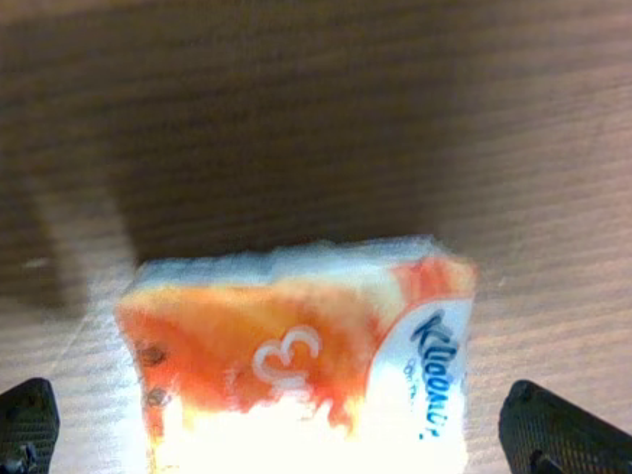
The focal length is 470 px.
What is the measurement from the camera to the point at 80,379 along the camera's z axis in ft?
0.370

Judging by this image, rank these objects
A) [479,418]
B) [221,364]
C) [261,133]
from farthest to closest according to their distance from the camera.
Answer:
1. [479,418]
2. [261,133]
3. [221,364]

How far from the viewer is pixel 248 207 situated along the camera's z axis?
4.34 inches

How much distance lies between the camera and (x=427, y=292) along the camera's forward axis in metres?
0.089

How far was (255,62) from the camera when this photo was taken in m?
0.102

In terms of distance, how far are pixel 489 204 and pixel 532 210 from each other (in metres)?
0.012

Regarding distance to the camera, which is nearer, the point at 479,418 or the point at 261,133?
the point at 261,133

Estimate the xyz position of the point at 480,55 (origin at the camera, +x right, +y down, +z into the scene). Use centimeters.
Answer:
(3.8, -4.2, 11.3)

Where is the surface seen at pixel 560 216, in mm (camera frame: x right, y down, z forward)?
(63, -5, 128)

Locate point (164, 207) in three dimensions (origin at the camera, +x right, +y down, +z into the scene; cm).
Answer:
(-3.5, -0.7, 10.6)

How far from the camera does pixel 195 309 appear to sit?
0.279 feet

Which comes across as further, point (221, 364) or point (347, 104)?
point (347, 104)

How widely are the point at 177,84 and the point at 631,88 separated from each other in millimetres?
110

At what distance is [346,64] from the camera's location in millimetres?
107

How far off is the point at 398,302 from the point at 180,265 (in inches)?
2.05

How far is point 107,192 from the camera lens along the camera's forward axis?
0.103 metres

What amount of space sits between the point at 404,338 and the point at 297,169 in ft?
0.150

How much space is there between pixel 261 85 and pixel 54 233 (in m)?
0.058

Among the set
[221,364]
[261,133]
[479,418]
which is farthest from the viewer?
[479,418]

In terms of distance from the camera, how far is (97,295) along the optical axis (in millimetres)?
108

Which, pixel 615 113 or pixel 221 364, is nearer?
pixel 221 364

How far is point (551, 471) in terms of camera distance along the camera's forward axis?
8.6 centimetres
